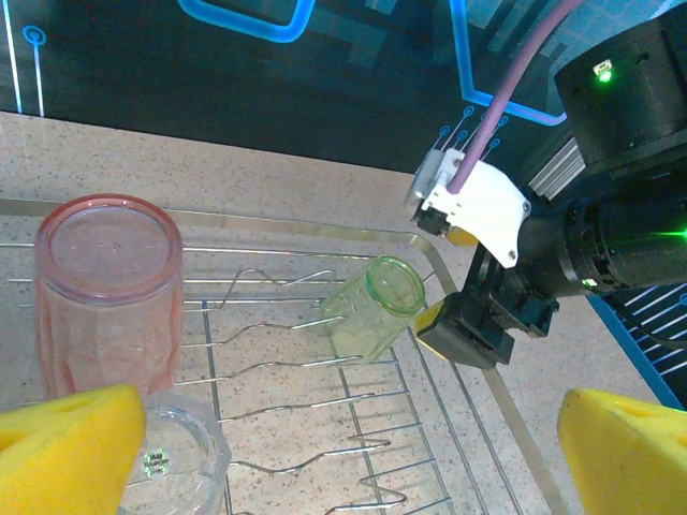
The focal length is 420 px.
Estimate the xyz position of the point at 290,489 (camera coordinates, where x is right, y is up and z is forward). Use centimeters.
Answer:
(-3.9, -17.3, 30.8)

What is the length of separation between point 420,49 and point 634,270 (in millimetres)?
393

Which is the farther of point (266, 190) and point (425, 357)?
point (266, 190)

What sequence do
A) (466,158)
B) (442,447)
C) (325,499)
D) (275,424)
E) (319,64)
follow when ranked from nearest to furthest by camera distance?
1. (466,158)
2. (325,499)
3. (275,424)
4. (442,447)
5. (319,64)

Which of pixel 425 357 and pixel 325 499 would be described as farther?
pixel 425 357

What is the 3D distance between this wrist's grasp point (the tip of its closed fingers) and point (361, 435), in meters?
0.290

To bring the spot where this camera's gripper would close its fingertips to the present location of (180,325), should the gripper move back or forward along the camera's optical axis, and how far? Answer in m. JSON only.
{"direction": "forward", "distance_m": 0.133}

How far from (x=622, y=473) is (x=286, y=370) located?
0.318 m

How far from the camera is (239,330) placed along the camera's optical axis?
37.4cm

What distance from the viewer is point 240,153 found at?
0.530 meters

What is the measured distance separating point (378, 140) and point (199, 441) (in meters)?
0.491

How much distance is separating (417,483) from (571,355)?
0.319 m

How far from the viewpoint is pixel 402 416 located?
387mm

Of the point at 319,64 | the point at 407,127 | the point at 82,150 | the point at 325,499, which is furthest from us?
the point at 407,127

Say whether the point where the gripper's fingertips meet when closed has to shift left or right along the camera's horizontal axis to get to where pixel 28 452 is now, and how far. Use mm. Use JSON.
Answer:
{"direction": "left", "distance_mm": 50}

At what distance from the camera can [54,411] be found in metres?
0.077

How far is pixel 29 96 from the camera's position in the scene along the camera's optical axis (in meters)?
0.416

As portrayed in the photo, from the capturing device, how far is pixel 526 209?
27.1 centimetres

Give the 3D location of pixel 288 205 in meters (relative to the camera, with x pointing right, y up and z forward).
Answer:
(-0.067, 0.062, 0.506)

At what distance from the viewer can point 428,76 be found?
543 millimetres

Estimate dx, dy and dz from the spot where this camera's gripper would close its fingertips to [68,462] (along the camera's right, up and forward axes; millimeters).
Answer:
(-49, -1, -22)

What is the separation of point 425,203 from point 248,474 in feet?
0.758

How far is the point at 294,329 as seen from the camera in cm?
39.9

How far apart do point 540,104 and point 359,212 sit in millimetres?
348

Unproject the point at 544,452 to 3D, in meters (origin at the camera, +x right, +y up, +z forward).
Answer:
(0.210, -0.203, 0.431)

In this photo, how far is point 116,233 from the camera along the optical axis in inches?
7.45

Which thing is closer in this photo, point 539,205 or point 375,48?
point 539,205
